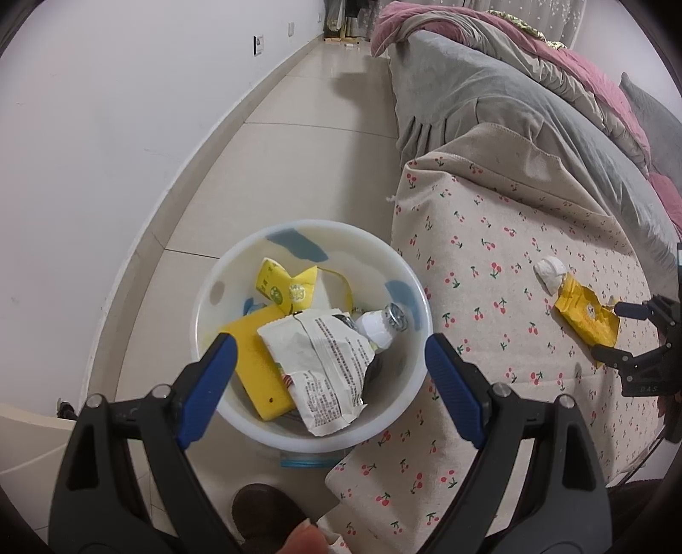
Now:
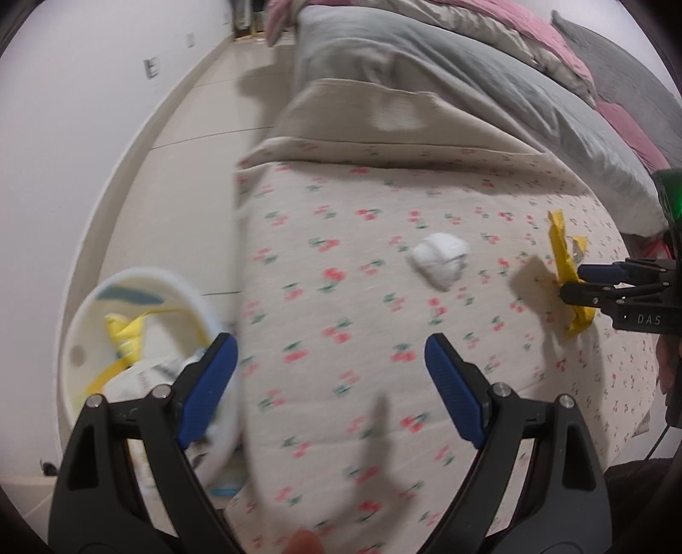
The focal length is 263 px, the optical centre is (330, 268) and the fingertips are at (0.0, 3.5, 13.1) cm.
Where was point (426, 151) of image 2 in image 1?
[544, 197]
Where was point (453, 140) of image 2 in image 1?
[562, 194]
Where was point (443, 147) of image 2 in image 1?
[554, 197]
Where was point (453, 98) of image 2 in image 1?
[566, 163]
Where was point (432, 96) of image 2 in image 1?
[559, 161]
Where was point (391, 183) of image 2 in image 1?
[520, 213]
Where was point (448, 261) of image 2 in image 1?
[558, 275]
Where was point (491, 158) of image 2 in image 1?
[578, 213]
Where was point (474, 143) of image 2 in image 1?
[573, 199]
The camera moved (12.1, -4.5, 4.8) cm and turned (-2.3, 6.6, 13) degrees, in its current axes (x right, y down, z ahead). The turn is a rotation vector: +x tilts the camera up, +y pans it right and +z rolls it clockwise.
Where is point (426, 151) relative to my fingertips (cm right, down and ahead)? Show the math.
Match in image 1: (544, 197)
Lens distortion: too large to triangulate
Depth by eye ≈ 20.8 cm
Right of the camera ≈ 8.7 cm
Down from the camera ≈ -10.5 cm
From the fingertips = (right, down, depth) - fingertips = (8.7, -10.5, 20.8) - (0.0, 3.5, 13.1) = (8.7, -14.0, 7.7) cm
Would the fingertips close on that exact spot? no
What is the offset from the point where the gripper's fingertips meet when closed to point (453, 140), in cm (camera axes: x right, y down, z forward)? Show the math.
Match in image 1: (562, 194)
Lens distortion: too large to triangulate
Depth by eye ≈ 19.7 cm
Right of the camera ≈ 11.0 cm
Down from the camera ≈ -11.5 cm
From the fingertips = (right, down, depth) - fingertips = (11.0, -11.5, 19.7) - (0.0, 3.5, 13.1) = (11.0, -15.0, 6.6) cm
Would the fingertips close on that exact spot? no
